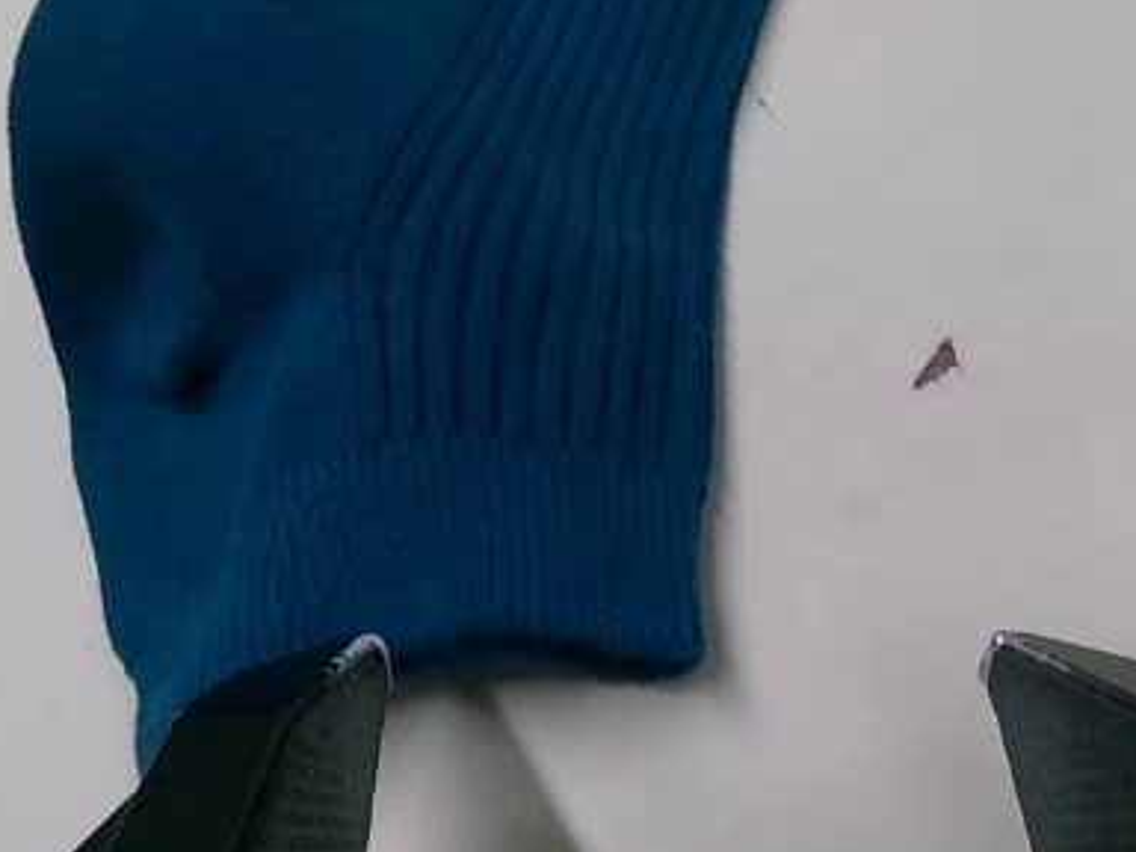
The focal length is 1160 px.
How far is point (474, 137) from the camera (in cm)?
14.0
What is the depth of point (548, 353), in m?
0.130
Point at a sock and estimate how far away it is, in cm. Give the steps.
Pixel: (377, 113)
Opposite edges: (42, 304), (717, 304)
Size in the image = 717 - 42 = 675 px
Actual size ~ 8.4 cm
Distance = focal length * actual size / size in the image = 1160 * 8.4 / 675 = 14.4 cm
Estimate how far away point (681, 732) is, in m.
0.121
